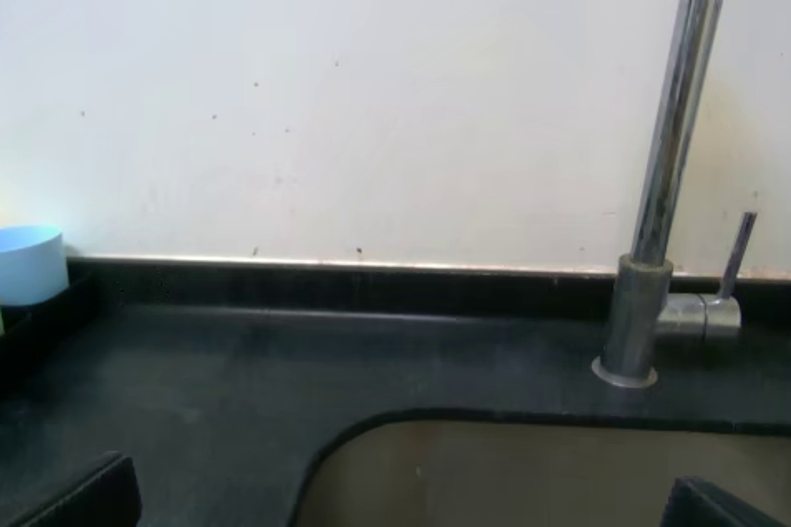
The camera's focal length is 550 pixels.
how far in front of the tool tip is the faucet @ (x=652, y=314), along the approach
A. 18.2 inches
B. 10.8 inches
B
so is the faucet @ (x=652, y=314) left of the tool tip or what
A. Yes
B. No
B
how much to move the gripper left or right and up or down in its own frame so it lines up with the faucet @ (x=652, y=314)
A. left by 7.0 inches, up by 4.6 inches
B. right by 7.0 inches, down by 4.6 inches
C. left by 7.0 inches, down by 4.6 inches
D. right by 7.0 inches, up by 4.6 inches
B
